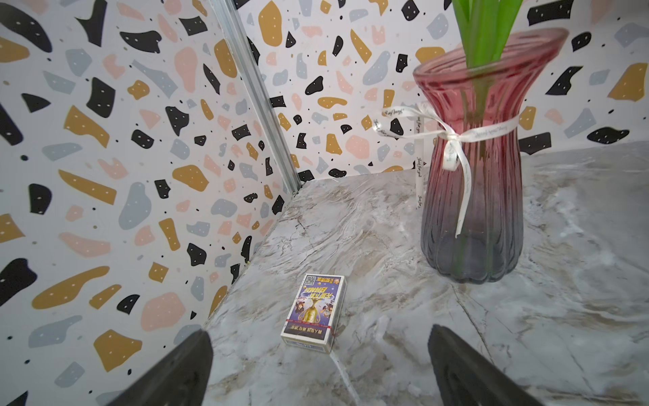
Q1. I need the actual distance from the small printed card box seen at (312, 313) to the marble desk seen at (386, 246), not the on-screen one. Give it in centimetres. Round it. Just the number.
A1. 15

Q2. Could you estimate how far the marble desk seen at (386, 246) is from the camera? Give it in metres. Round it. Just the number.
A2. 0.36

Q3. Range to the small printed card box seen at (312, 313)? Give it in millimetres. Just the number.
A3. 280

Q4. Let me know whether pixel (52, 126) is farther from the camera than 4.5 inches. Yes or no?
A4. Yes

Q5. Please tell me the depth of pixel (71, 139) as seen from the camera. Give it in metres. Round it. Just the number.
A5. 0.28

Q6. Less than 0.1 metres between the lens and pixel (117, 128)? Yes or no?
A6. No

